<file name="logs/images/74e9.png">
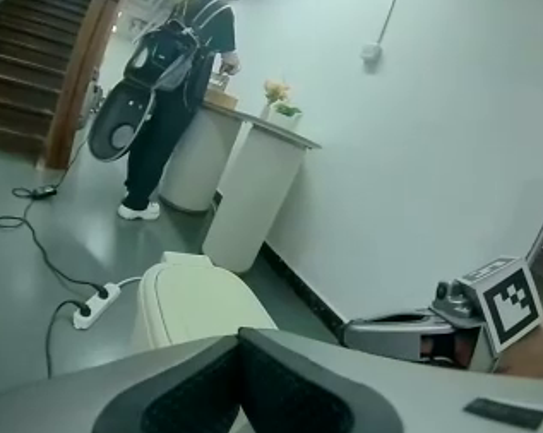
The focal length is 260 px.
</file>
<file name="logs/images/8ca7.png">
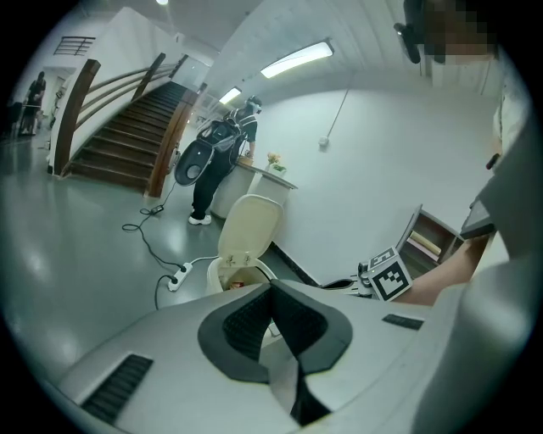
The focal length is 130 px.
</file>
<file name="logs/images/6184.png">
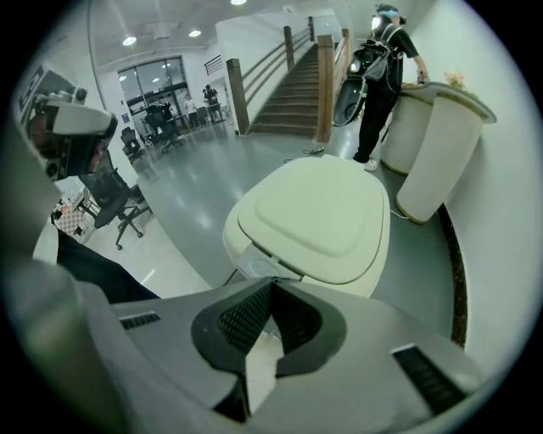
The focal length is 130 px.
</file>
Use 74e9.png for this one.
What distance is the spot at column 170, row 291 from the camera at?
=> The spot at column 170, row 291 is at a depth of 40.7 cm.
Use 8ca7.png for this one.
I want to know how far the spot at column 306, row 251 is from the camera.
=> The spot at column 306, row 251 lies at roughly 124.6 cm from the camera.
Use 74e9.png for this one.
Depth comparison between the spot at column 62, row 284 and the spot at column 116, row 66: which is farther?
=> Checking the spot at column 62, row 284 against the spot at column 116, row 66, the farther from the camera turns out to be the spot at column 116, row 66.
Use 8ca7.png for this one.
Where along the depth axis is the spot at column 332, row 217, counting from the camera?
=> The spot at column 332, row 217 sits 111.2 cm from the camera.
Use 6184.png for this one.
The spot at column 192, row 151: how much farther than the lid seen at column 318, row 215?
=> The spot at column 192, row 151 is farther from the camera than the lid seen at column 318, row 215 by 186.6 cm.
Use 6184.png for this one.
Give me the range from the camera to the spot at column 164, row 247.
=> The range from the camera to the spot at column 164, row 247 is 102.3 cm.
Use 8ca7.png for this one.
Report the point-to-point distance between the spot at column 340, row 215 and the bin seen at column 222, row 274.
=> The estimated distance from the bin seen at column 222, row 274 to the spot at column 340, row 215 is 104.3 cm.
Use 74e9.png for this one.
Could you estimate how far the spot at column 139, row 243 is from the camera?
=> The camera is separated from the spot at column 139, row 243 by 119.3 cm.
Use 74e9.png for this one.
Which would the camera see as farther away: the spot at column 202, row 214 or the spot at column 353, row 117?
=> Ranking the spot at column 202, row 214 and the spot at column 353, row 117 by depth, the farther comes out as the spot at column 202, row 214.
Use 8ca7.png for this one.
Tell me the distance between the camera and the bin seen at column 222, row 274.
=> The distance between the camera and the bin seen at column 222, row 274 comes out to 42.4 cm.
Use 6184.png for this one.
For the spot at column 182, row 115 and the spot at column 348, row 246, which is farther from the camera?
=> Comparing how far the spot at column 182, row 115 and the spot at column 348, row 246 are from the camera, the farther is the spot at column 182, row 115.
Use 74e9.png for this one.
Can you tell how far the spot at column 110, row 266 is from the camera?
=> The camera is separated from the spot at column 110, row 266 by 95.2 cm.
